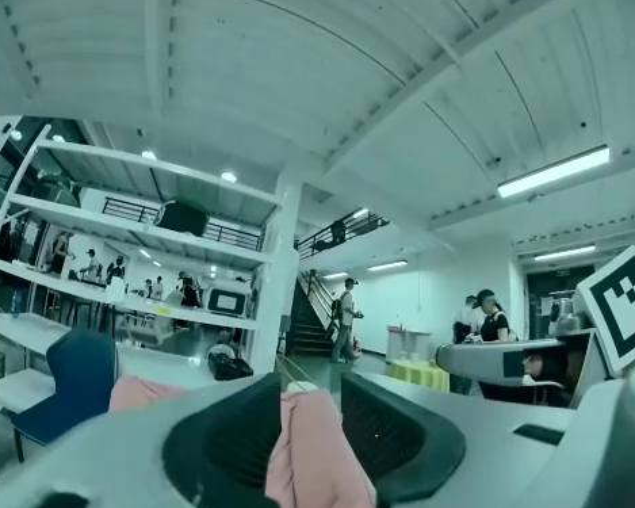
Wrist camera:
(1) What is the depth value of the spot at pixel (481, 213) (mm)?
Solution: 2514
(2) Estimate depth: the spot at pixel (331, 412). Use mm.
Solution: 492
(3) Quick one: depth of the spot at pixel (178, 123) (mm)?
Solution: 1666
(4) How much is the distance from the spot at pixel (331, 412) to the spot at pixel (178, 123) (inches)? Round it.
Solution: 102
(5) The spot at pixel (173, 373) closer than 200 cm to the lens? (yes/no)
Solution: Yes
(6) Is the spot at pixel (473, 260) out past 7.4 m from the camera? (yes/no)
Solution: No
